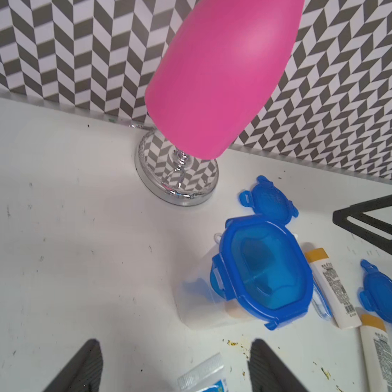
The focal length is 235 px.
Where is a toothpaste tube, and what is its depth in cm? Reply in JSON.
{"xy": [202, 383], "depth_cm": 27.1}
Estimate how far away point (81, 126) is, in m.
0.386
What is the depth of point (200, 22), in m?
0.146
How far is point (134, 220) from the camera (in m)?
0.341
